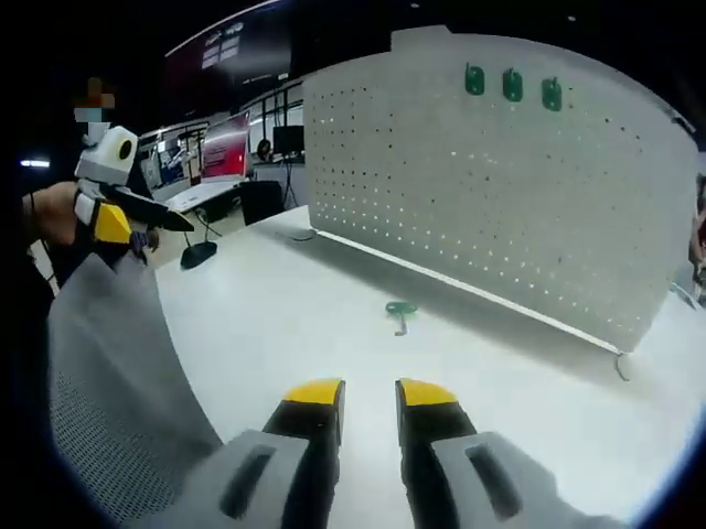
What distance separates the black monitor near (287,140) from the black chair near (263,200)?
Approximately 34.5 in.
